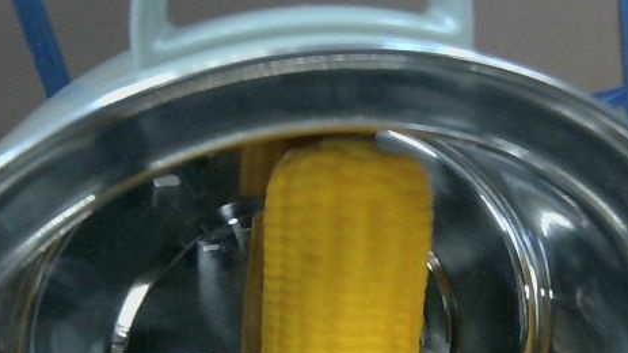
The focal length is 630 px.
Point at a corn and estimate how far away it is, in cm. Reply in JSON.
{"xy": [347, 208], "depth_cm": 15.8}
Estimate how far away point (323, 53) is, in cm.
11.8
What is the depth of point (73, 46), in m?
0.23
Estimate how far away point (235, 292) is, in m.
0.24
